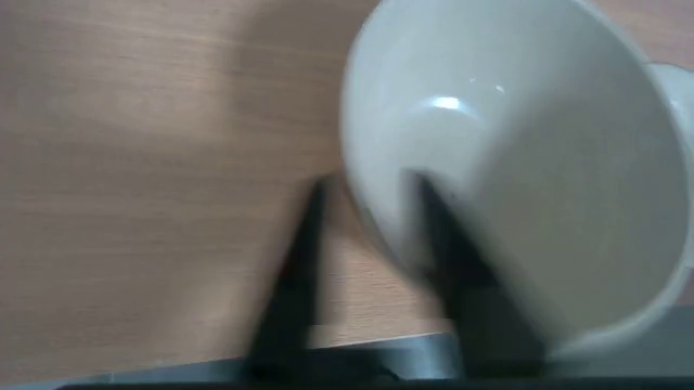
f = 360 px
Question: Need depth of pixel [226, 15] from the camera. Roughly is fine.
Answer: Around 15 cm

